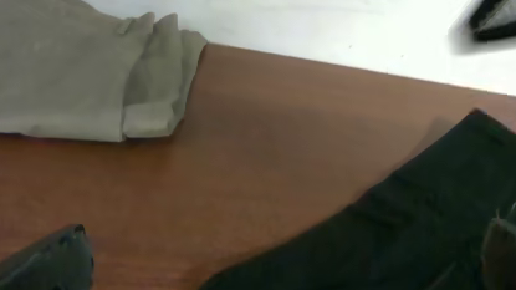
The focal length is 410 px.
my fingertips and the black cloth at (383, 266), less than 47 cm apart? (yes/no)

Yes

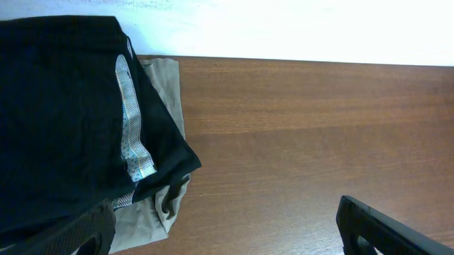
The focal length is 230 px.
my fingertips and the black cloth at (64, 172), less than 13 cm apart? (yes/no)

No

